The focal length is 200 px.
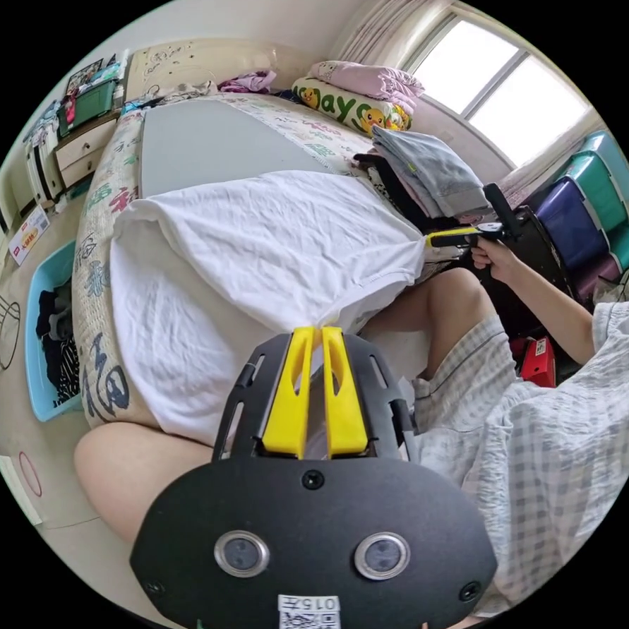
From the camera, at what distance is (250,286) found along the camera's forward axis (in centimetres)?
28.6

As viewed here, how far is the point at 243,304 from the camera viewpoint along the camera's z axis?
0.27 m

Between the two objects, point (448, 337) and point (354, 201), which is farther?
point (354, 201)

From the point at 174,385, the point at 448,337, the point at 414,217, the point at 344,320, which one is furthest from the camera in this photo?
the point at 414,217

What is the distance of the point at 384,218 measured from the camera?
1.696ft

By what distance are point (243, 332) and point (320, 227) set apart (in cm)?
27.3

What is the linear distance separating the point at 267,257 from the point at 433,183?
24.62 inches

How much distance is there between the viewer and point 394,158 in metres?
0.58

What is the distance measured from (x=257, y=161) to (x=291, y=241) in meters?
0.35

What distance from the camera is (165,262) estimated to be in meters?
0.26

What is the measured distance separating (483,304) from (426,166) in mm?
524

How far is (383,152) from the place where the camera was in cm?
59.9

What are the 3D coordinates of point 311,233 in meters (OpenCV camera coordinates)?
(-0.006, -0.162, 0.380)

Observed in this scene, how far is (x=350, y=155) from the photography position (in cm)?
74.4

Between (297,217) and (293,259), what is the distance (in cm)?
12.0

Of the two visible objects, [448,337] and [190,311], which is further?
[448,337]

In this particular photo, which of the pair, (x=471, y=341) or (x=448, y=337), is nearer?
(x=471, y=341)

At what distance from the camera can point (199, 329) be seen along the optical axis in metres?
0.24

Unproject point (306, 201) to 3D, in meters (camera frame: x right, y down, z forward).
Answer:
(-0.020, -0.265, 0.425)

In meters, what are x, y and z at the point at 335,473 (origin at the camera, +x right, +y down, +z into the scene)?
(0.006, 0.045, 0.045)

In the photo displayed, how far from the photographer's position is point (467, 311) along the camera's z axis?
15.02 inches

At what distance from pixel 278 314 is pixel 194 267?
14.5cm

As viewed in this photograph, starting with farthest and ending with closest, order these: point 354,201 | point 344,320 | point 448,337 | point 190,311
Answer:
1. point 354,201
2. point 448,337
3. point 344,320
4. point 190,311
